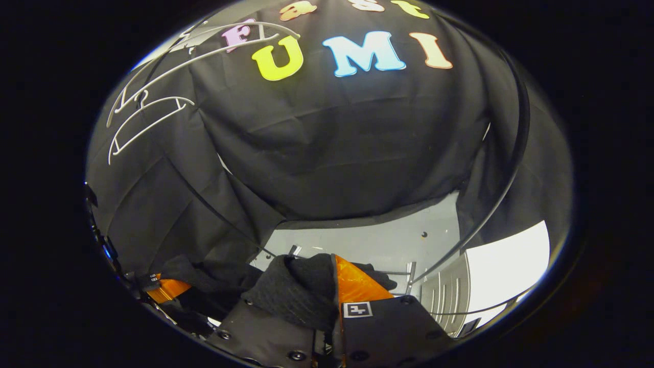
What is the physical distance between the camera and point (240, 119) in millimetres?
746

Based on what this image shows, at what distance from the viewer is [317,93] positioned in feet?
2.12

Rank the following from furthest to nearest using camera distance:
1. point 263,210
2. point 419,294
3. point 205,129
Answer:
1. point 263,210
2. point 205,129
3. point 419,294

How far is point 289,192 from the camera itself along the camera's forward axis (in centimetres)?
102.4

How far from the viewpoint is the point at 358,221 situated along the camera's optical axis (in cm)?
110.8

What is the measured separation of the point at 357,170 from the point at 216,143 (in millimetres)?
903

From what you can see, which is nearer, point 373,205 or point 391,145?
point 391,145

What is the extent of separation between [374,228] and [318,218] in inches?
15.86

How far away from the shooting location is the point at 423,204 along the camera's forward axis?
1.04 metres

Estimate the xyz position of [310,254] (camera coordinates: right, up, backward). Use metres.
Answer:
(-0.122, -0.509, -1.013)

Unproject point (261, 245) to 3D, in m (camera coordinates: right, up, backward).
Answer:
(-0.537, -0.519, -1.162)

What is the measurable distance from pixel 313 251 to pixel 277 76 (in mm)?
1193

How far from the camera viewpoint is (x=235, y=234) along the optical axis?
0.95m

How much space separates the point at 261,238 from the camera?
3.846ft

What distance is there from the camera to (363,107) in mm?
660

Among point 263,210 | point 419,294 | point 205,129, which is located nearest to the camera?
point 419,294

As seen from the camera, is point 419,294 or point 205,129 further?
point 205,129

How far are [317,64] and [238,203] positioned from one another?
1073 mm

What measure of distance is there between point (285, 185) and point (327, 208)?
0.33 meters

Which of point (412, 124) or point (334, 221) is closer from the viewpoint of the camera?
point (412, 124)

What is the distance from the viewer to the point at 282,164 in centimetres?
89.8

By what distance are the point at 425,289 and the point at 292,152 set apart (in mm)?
1057

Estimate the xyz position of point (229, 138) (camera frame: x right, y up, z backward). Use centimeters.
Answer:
(-59.5, 33.8, -81.7)
